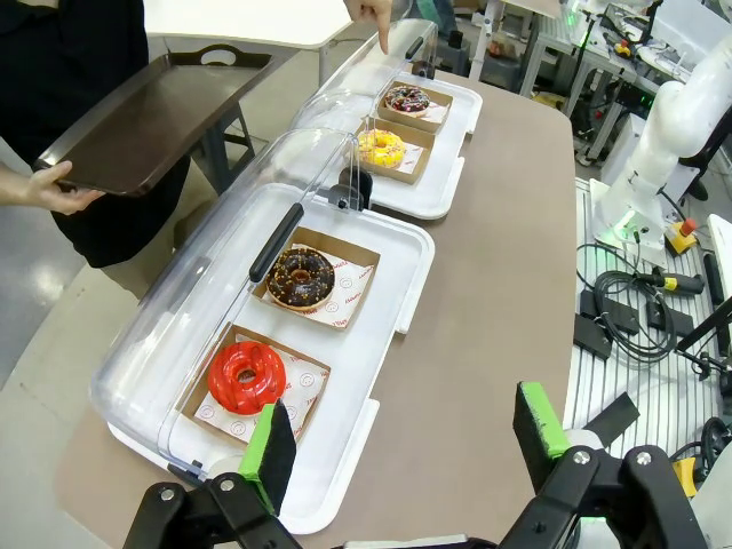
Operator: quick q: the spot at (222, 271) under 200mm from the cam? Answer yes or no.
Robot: No
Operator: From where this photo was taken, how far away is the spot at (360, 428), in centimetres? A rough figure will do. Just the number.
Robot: 45
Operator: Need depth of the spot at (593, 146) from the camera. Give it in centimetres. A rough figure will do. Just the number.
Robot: 226
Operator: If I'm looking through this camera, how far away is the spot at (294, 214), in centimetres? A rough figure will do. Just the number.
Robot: 39
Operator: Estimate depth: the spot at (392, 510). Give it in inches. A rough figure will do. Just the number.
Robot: 17
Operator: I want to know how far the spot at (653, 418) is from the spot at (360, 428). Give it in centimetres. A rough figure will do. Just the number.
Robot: 61
